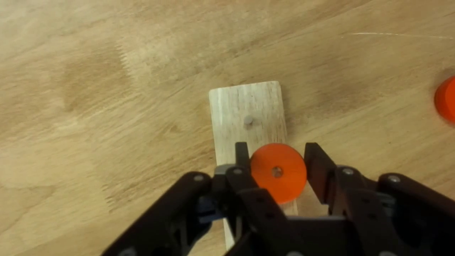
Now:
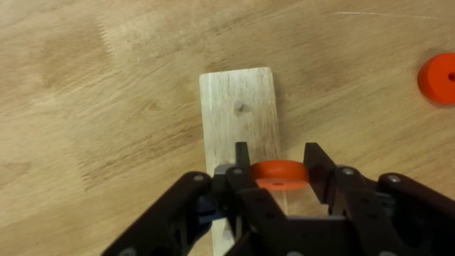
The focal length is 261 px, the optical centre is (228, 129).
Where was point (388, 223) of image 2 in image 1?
on the gripper
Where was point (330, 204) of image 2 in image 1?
on the gripper
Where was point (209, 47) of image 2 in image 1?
[227, 69]
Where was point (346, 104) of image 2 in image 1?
[364, 124]
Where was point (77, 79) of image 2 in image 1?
[98, 102]
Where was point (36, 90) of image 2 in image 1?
[59, 114]
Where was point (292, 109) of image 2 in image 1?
[310, 130]
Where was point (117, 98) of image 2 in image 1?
[139, 121]
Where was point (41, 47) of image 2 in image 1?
[61, 71]
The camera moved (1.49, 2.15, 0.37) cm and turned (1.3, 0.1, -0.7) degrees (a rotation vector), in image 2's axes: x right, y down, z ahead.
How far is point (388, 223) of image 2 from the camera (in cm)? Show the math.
Match in image 1: it moves with the camera, so can't triangulate
Estimated depth ≈ 8.4 cm
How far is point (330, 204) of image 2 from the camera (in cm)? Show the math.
Match in image 1: it moves with the camera, so can't triangulate
Estimated depth ≈ 13.2 cm
